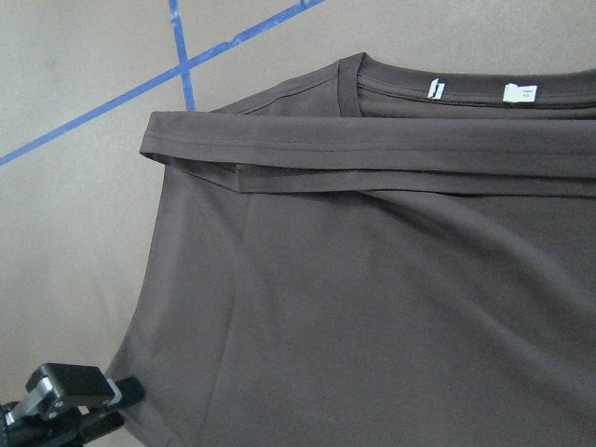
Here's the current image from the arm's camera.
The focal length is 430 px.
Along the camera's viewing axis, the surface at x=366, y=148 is 32.0 cm out.
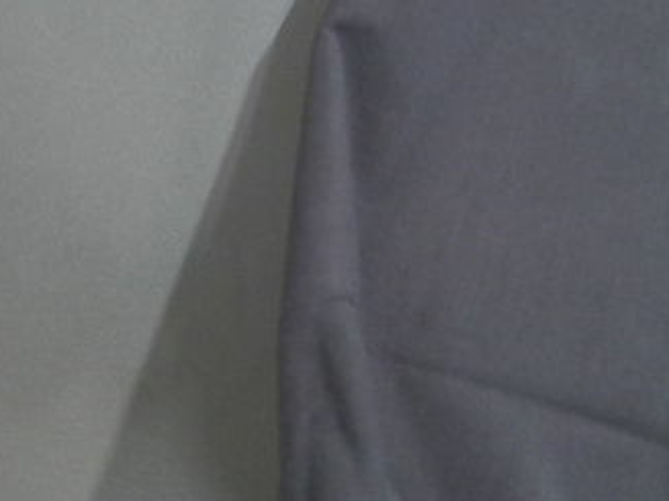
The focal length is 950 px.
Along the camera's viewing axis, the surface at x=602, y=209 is 22.9 cm out.
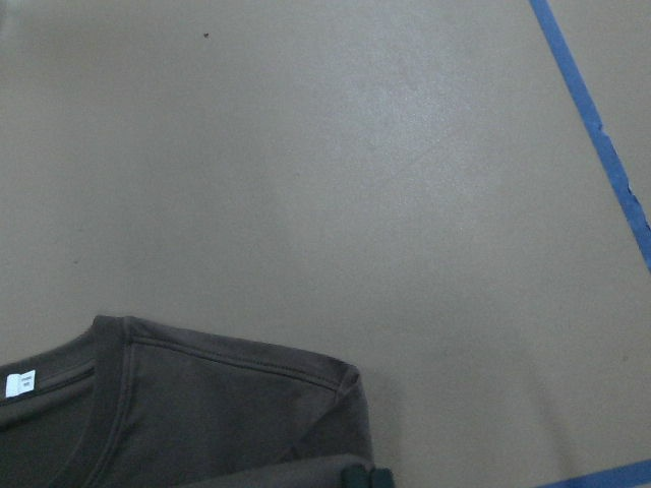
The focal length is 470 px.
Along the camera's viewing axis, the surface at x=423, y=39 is 30.6 cm out.
